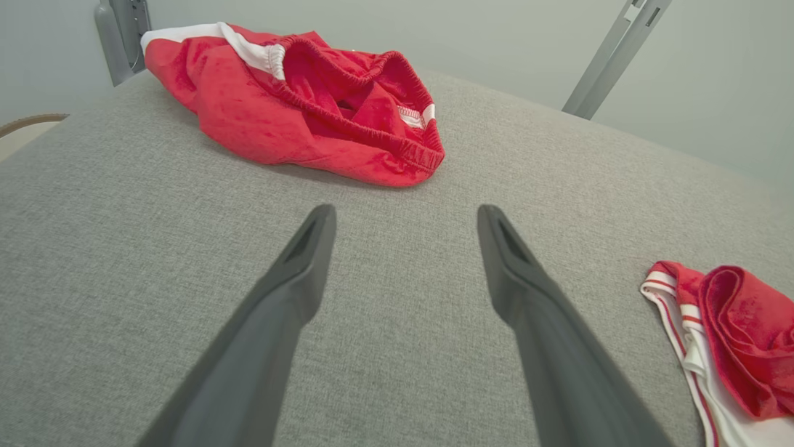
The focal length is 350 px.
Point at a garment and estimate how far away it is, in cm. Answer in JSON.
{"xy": [303, 103], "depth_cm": 25.7}
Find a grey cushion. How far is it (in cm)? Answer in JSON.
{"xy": [106, 246], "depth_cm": 19.6}
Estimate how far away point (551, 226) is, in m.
0.284
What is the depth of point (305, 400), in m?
0.172
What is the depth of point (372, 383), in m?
0.182
